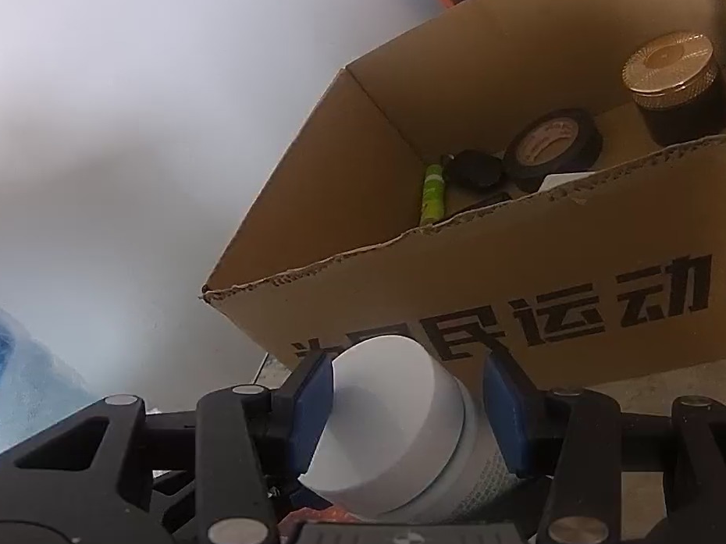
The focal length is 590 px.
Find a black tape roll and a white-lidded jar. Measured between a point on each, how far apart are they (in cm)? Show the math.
Black tape roll: at (563, 142), depth ≈ 34.8 cm
White-lidded jar: at (407, 449), depth ≈ 12.1 cm
Difference in the image plane ≈ 13.8 cm
Depth difference = 34.8 - 12.1 = 22.7 cm
Straight-line distance = √(difference in the image plane² + depth difference²) = √(13.8² + 22.7²) = 26.6 cm
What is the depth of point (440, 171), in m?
0.420
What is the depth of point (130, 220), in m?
0.843
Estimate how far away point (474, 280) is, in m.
0.196
